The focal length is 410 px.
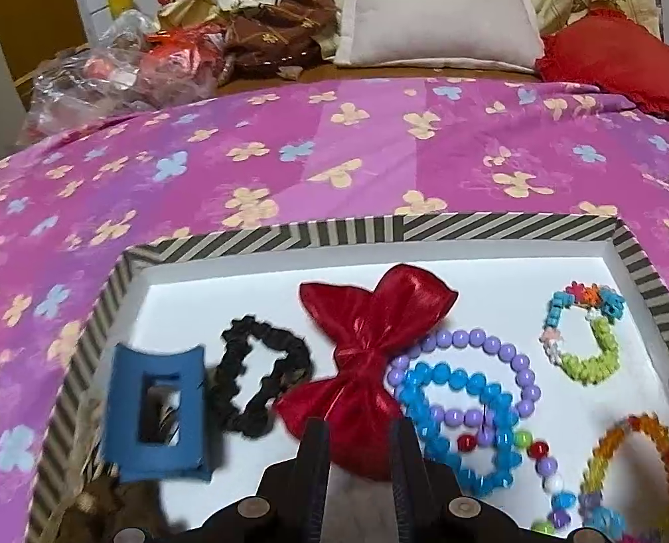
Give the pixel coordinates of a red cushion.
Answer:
(640, 69)

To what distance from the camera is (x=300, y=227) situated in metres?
0.241

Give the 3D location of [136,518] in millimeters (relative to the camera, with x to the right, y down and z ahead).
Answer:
(-87, 100, 135)

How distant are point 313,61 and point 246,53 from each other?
129 mm

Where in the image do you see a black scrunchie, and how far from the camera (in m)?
[262, 381], 0.195 m

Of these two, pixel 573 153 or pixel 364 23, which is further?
pixel 364 23

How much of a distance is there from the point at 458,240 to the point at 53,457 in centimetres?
25.8

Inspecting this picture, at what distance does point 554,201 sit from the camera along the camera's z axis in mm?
295

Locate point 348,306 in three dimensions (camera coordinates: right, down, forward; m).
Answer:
(0.007, 0.018, 0.205)

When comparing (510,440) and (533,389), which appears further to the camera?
(533,389)

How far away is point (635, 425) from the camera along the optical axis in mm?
155

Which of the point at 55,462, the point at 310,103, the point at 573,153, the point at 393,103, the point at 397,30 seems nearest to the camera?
the point at 55,462

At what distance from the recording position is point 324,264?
25.6 centimetres

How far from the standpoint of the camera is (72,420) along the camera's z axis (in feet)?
0.571

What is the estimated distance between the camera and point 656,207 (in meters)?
0.284

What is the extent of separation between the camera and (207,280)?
0.869 feet

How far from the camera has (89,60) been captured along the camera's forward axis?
0.675 m

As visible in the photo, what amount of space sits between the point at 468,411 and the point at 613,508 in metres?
0.088

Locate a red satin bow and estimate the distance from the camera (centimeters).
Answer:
(371, 358), 18.5 centimeters

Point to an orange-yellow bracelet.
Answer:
[637, 474]

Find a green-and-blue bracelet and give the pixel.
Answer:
(587,335)

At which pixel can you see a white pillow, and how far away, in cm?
[438, 10], 64.5 cm

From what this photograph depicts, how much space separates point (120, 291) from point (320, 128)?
10.93 inches
